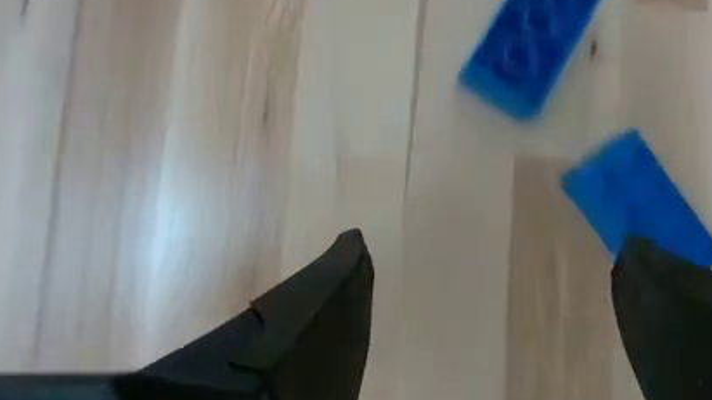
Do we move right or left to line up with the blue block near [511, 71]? From the hand's current position, the blue block near [511, 71] is to the right.
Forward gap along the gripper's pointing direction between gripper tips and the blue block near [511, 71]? The forward distance from the fingertips along the gripper's pointing direction to the blue block near [511, 71] is 0.110 m.
